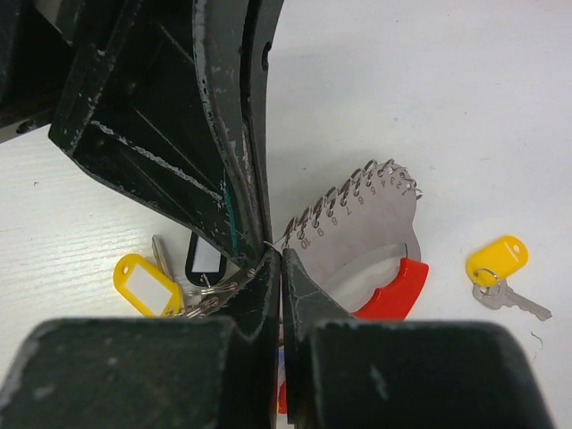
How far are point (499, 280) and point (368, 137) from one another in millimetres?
124

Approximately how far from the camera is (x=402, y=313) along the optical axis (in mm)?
200

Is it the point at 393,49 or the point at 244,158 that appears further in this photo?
the point at 393,49

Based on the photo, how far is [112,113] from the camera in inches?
4.22

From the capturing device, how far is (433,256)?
22.0 cm

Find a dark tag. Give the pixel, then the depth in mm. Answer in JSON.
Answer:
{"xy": [206, 259], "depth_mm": 193}

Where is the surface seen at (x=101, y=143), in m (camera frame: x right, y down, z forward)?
(-0.061, -0.024, 0.115)

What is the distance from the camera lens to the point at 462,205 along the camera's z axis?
0.771ft

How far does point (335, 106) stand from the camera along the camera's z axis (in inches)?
9.64

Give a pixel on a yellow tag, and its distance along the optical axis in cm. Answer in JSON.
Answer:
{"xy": [145, 284], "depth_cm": 18.7}

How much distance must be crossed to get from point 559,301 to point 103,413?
27.6 cm

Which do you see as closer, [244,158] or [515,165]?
[244,158]

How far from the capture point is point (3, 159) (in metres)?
0.201

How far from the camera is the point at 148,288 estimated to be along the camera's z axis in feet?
0.612

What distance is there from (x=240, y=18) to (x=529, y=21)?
33.3cm

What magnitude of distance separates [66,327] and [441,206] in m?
0.235

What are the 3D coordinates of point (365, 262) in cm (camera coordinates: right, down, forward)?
(4.9, 2.8, 21.2)

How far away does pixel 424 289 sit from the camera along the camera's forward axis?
21.3 cm

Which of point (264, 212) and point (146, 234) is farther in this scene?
point (146, 234)
